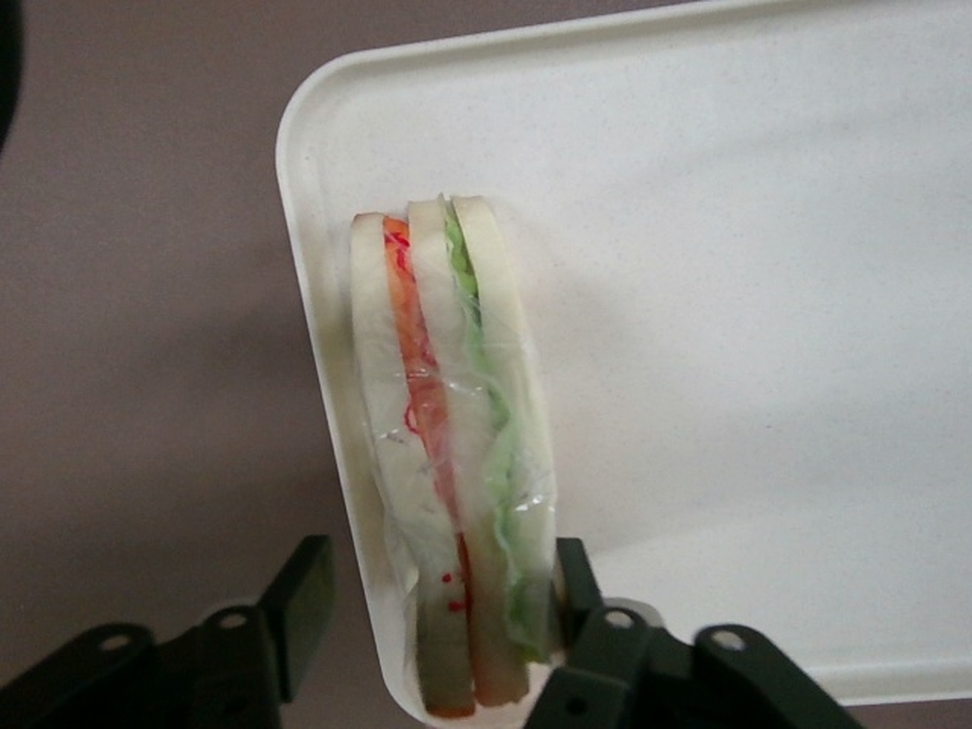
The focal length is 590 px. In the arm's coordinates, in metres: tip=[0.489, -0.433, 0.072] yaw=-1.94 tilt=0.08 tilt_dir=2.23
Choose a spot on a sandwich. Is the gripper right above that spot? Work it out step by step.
Sandwich: pixel (448, 456)
Spot straight below the gripper: (446, 561)
Offset right in the picture ≈ 0.002 m
Offset up in the picture ≈ 0.035 m
Picture right, in the arm's axes = (cos(yaw), sin(yaw)) = (cos(-1.94), sin(-1.94)) = (-0.361, -0.933)
Picture up, in the arm's axes = (-sin(yaw), cos(yaw)) = (0.933, -0.361)
Move = offset right · picture right + offset up · picture up = 0.002 · (-0.361, -0.933) + 0.035 · (0.933, -0.361) = (0.032, -0.015) m
Goal = tip + move = (0.489, -0.433) + (0.032, -0.015) = (0.521, -0.448) m
Distance to move = √(0.032² + (-0.015)²) = 0.035 m
Lined up (within 0.02 m)? 0.035 ≥ 0.02, so no
